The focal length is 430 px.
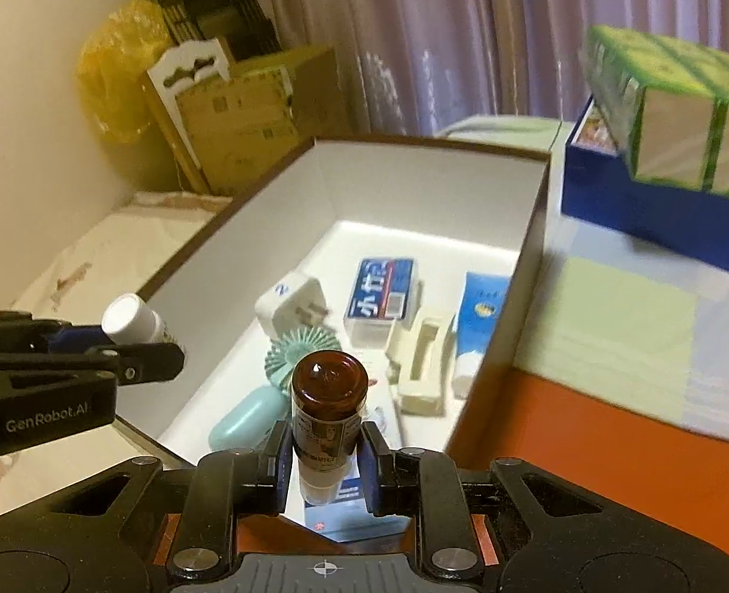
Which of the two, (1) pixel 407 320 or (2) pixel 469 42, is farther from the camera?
(2) pixel 469 42

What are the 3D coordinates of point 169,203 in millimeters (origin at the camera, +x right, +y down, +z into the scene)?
(-634, -316, 1325)

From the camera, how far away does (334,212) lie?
51.3cm

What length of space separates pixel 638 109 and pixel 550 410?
0.860 feet

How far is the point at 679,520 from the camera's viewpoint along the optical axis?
218mm

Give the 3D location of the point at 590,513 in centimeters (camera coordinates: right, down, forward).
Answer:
(4.4, 3.9, 6.8)

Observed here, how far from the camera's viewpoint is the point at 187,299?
341 mm

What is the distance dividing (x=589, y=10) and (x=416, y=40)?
0.650 m

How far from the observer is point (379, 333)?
36.3 cm

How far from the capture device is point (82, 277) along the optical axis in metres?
1.133

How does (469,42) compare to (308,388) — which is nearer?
(308,388)

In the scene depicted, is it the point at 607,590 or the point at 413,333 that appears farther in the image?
the point at 413,333

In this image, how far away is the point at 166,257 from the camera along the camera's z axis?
1.089 meters

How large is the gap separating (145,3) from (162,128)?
499 millimetres

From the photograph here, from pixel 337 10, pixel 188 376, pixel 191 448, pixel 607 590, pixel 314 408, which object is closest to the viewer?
pixel 607 590

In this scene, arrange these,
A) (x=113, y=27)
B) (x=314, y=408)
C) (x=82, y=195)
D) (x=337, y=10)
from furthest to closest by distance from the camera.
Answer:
(x=337, y=10)
(x=82, y=195)
(x=113, y=27)
(x=314, y=408)

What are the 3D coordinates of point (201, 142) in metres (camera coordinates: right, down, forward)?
(-0.474, -0.466, 1.191)

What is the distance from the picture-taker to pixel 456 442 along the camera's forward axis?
0.186m

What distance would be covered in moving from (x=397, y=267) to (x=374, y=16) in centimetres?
143.8

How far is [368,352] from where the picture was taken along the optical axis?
1.221 ft

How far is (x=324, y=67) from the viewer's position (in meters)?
1.059

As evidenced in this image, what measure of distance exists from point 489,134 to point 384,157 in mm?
290

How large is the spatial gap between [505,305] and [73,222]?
154.3 centimetres
